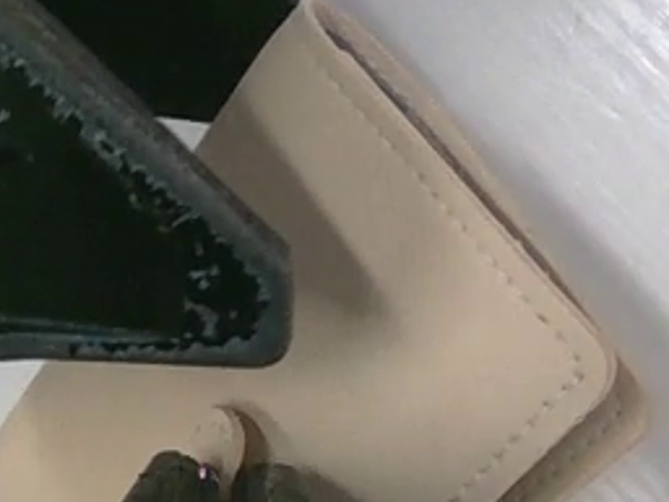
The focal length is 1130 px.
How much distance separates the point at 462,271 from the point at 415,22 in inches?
5.42

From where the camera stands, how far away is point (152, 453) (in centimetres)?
14.8

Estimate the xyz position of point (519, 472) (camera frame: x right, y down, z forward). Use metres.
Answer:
(0.021, 0.026, 0.130)

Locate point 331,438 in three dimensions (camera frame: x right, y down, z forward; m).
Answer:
(-0.001, 0.024, 0.139)

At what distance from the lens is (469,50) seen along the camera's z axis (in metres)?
0.26

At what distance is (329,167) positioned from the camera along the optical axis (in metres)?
0.15

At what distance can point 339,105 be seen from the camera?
5.78 inches

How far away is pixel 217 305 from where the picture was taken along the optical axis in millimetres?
120

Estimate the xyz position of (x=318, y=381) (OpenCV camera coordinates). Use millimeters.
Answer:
(-2, 17, 141)

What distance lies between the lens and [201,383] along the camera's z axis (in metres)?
0.15

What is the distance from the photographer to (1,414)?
313 mm

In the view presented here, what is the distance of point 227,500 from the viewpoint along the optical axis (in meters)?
0.14

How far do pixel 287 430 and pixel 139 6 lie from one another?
0.08m

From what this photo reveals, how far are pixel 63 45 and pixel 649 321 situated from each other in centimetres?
15.9

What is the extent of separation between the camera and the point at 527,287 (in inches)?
5.21
